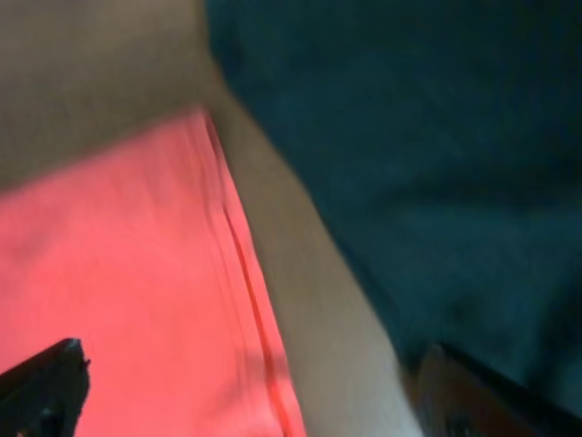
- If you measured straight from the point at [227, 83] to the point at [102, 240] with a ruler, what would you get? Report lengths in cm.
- From the point at [227, 83] to the point at [102, 240] it is 11.8 cm.
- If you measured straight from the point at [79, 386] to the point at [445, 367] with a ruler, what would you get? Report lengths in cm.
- From the point at [79, 386] to the point at [445, 367] it is 8.3 cm.
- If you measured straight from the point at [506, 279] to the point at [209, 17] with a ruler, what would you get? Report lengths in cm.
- From the point at [506, 279] to the point at [209, 17] it is 21.0 cm.
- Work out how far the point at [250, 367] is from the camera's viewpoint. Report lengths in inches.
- In this image, the depth of the point at [250, 367] is roughly 8.6 in.
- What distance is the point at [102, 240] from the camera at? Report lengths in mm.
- The depth of the point at [102, 240] is 225 mm.
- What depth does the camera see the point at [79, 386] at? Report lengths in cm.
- The estimated depth of the point at [79, 386] from the camera is 8.7 cm.
